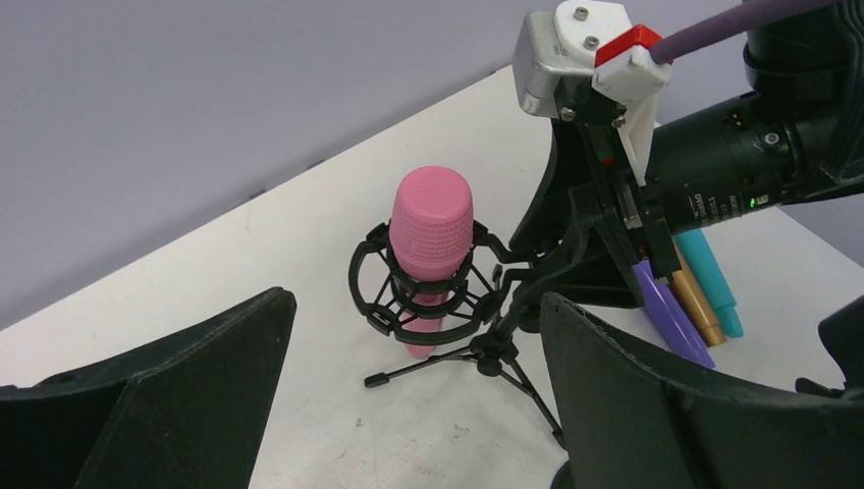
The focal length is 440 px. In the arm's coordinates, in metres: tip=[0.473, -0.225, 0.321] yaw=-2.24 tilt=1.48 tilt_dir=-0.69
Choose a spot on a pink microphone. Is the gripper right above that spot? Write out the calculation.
Pink microphone: pixel (433, 208)
Going straight down, the gripper lands at: (372, 452)
Gap right in the image ≈ 0.011 m
Gap up in the image ≈ 0.068 m
Image right, in the arm's axes = (cos(yaw), sin(yaw)) = (cos(-2.24), sin(-2.24)) = (-0.620, -0.784)
Image up, in the arm's axes = (-sin(yaw), cos(yaw)) = (0.784, -0.620)
Move = gap right × image right + gap up × image up = 0.011 × (-0.620, -0.784) + 0.068 × (0.784, -0.620) = (0.046, -0.051) m
Target = tip + move = (0.473, -0.225) + (0.046, -0.051) = (0.519, -0.276) m
Distance to move = √(0.046² + (-0.051)²) = 0.069 m
Lined up (within 0.02 m)? 0.069 ≥ 0.02, so no
